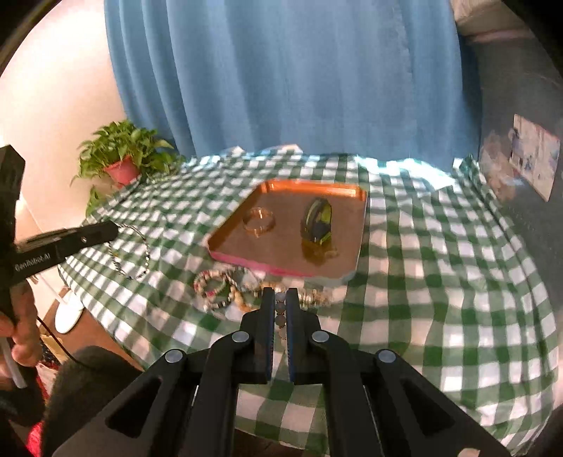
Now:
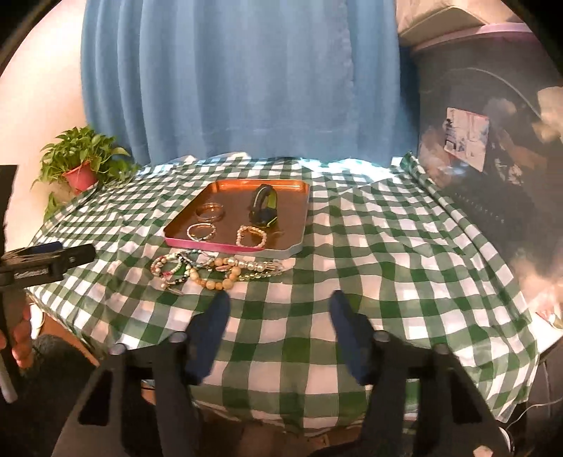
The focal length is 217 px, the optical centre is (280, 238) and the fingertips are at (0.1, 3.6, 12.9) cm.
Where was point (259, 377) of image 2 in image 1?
[292, 418]
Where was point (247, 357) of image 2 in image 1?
[285, 397]
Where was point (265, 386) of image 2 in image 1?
[297, 426]
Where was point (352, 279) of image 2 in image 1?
[402, 321]
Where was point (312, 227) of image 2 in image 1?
[368, 247]
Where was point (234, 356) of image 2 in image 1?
[272, 394]
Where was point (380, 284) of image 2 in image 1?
[430, 327]
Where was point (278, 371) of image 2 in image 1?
[311, 414]
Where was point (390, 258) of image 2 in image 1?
[444, 296]
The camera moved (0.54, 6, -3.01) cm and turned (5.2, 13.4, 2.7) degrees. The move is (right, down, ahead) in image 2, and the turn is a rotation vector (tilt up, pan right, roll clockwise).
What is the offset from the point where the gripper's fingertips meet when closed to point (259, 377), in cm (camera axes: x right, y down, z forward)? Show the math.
Same point in image 1: (292, 418)
Lens distortion: too large to triangulate
Depth by eye ≈ 16.9 cm
Right of the camera ≈ -1.9 cm
Down from the camera ≈ 12.9 cm
From the fingertips = (right, down, depth) - fingertips = (-1.9, 12.9, 16.9) - (0.1, 3.6, 12.9) = (-2.0, 9.3, 4.0) cm
Between the fingers? no
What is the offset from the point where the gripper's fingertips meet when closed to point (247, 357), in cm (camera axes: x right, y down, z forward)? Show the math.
Same point in image 1: (285, 397)
Lens distortion: too large to triangulate
Depth by eye ≈ 18.9 cm
Right of the camera ≈ -3.3 cm
Down from the camera ≈ 11.8 cm
From the fingertips = (right, down, depth) - fingertips = (-3.3, 11.8, 18.9) - (0.1, 3.6, 12.9) = (-3.4, 8.2, 6.0) cm
Between the fingers? no
